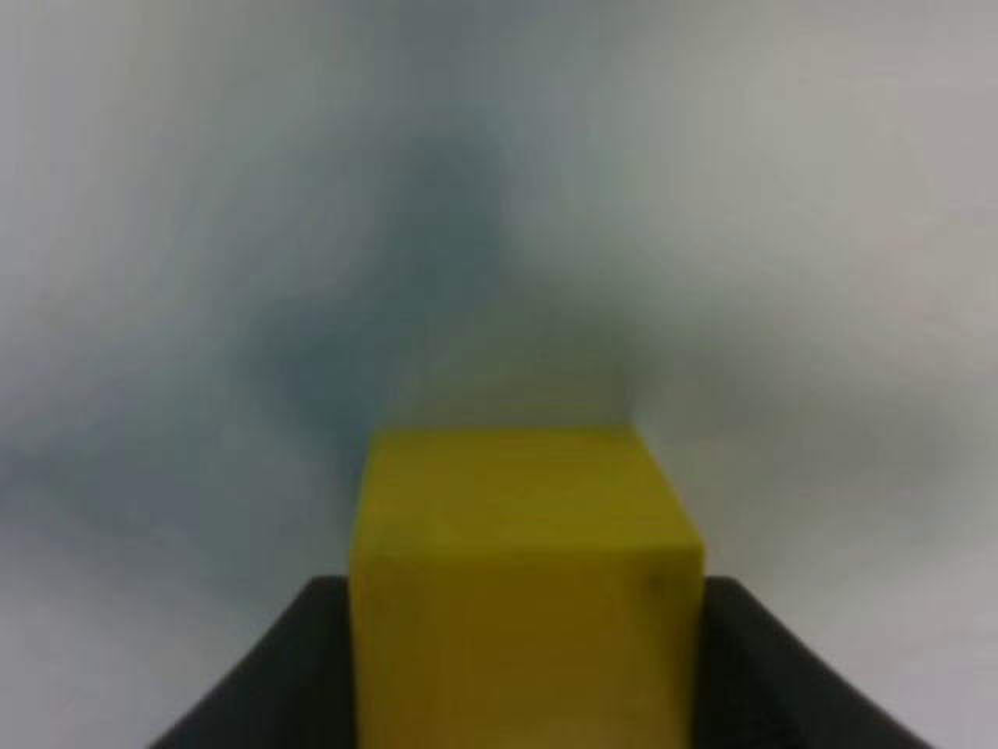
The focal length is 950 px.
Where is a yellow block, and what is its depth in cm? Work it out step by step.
Position in the image: (527, 560)
Opposite edges: (350, 589), (700, 589)
Size in the image = 700 - 350 = 350 px
True size ~ 4.1 cm
Depth = focal length * true size / size in the image = 950 * 4.1 / 350 = 11.1 cm
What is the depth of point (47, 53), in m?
0.137
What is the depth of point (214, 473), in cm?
15.4
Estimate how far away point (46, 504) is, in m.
0.155
